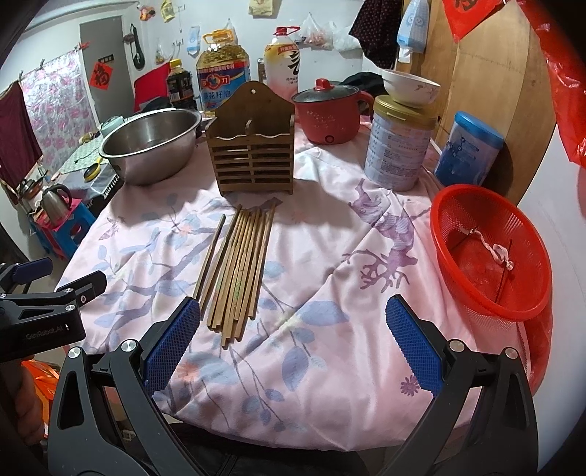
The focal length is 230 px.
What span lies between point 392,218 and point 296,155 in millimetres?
262

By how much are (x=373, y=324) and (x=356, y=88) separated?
533 mm

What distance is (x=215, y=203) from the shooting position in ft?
1.301

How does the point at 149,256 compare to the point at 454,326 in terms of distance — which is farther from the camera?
the point at 149,256

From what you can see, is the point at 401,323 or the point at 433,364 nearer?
the point at 433,364

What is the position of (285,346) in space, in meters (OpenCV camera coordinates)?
(-0.010, 0.129, 0.237)

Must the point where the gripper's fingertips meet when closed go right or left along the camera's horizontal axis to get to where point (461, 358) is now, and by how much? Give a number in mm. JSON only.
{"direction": "right", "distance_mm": 60}

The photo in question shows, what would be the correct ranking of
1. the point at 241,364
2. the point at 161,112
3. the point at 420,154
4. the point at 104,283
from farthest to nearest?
the point at 161,112
the point at 420,154
the point at 241,364
the point at 104,283

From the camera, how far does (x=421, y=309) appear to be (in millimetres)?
253

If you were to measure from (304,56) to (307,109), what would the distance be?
2.202 meters

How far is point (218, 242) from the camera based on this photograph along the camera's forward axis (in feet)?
1.121

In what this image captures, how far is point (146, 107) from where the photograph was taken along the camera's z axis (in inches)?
73.91

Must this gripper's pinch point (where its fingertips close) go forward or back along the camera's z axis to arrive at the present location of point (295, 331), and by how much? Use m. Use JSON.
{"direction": "forward", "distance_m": 0.120}

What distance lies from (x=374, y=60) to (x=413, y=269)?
1.335 meters

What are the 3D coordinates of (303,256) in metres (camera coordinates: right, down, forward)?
(0.015, 0.031, 0.323)

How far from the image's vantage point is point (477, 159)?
33.4cm

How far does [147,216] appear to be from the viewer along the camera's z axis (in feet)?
1.242

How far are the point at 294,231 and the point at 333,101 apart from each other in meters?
0.313

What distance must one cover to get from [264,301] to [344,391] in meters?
0.148

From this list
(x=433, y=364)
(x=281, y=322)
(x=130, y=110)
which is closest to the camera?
(x=433, y=364)

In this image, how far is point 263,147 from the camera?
0.347 metres

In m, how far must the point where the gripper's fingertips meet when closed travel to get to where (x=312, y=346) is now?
0.144

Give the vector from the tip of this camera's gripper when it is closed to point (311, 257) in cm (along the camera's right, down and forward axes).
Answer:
(2.4, -0.3, 19.1)

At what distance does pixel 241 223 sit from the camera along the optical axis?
0.364m

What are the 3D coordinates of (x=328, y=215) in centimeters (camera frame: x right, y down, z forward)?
(5.9, -3.2, 37.9)

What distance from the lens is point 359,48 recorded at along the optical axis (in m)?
1.711

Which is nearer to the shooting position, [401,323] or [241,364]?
[401,323]
